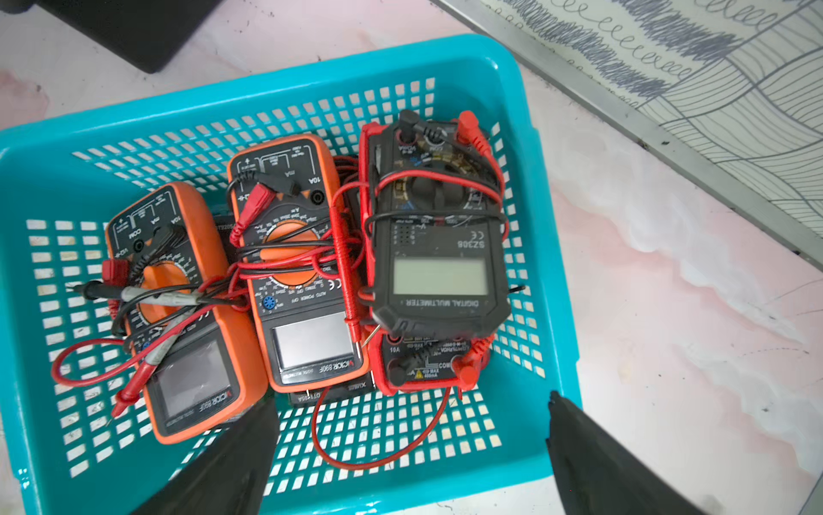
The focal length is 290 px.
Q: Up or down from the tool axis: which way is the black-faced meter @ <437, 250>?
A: Go up.
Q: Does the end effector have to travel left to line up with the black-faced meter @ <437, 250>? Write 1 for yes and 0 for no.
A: 0
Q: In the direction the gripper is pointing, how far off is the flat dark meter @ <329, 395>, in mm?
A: 110 mm from the fingertips.
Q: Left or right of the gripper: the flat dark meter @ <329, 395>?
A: Left, no doubt.
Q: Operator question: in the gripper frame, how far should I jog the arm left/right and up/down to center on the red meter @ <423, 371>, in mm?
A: To center the red meter @ <423, 371> on the tool axis, the gripper moves 9 mm to the right and 57 mm down.
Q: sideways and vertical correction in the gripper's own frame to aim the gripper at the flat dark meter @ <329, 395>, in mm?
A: You'd move 70 mm to the left and 129 mm down.
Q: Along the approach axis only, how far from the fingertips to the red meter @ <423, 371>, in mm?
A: Roughly 70 mm ahead of the tips.
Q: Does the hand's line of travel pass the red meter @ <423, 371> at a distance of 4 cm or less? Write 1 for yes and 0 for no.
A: 0
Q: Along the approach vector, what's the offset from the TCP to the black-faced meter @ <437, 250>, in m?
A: That'd be 0.067 m.
